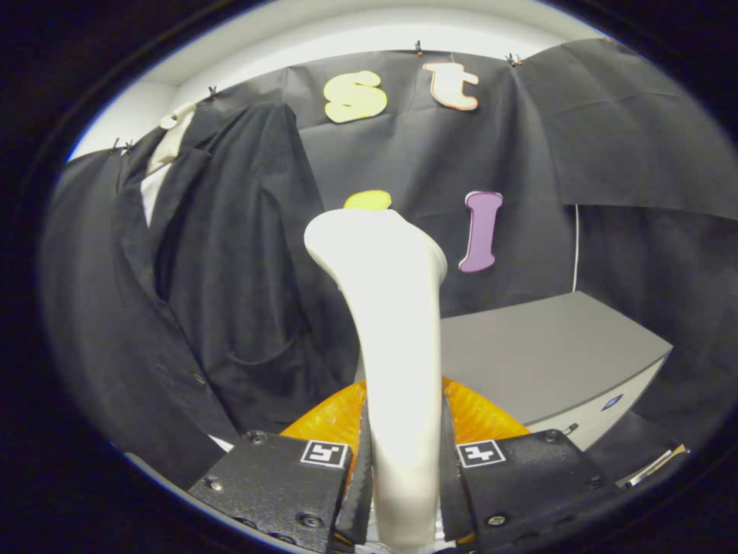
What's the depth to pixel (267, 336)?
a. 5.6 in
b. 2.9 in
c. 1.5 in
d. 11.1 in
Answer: d
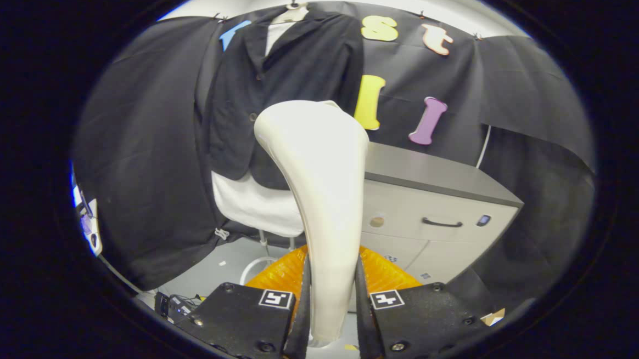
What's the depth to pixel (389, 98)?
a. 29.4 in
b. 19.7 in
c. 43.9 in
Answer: a
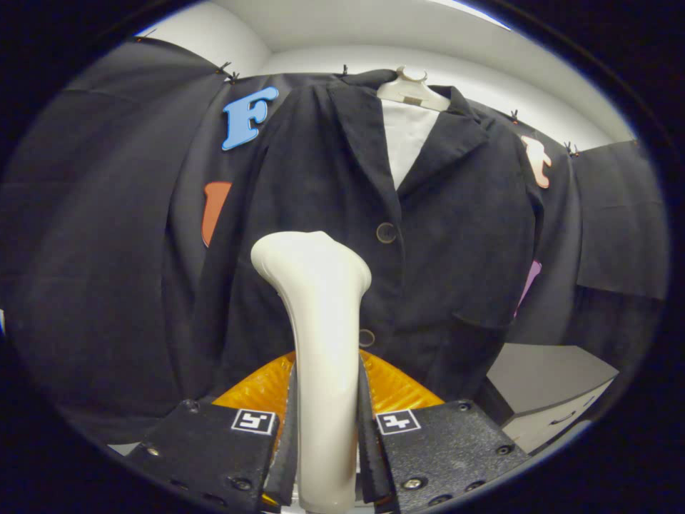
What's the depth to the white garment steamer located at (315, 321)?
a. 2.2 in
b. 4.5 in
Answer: b
